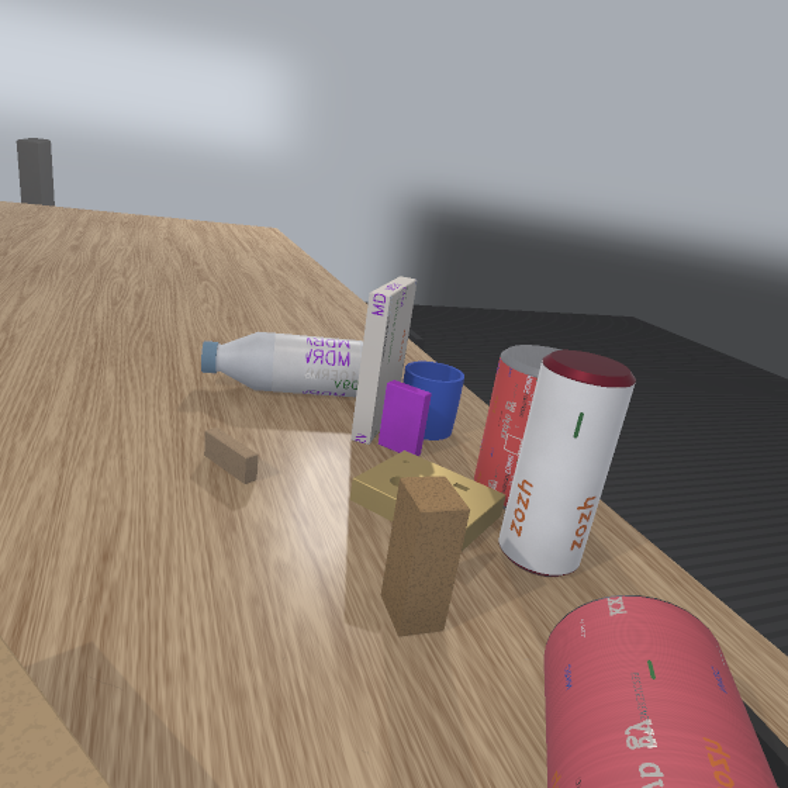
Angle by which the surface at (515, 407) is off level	90°
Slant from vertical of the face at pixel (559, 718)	14°
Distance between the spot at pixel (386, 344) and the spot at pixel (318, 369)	103 mm
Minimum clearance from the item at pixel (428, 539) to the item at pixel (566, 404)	66 mm
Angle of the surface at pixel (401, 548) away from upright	0°
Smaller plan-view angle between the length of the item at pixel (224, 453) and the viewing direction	52°
